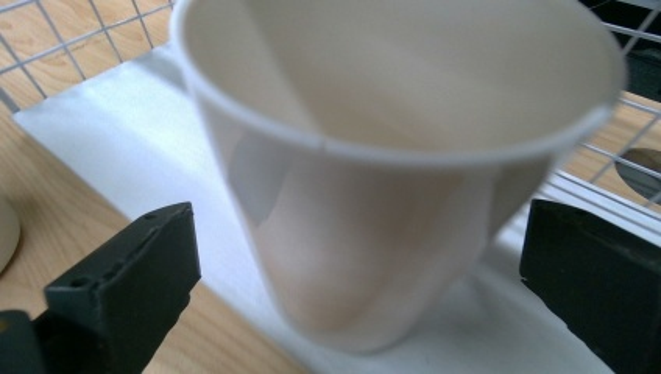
The actual distance between the spot at pixel [653, 190] and the spot at pixel [551, 236] is close to 6.8 in.
From the camera's viewpoint, the closer of the spot at pixel [184, 343] and the spot at pixel [551, 236] is the spot at pixel [551, 236].
The camera is separated from the spot at pixel [19, 175] by 7.2 in.
Checking the spot at pixel [653, 190] against the spot at pixel [105, 279], the one with less depth is the spot at pixel [105, 279].
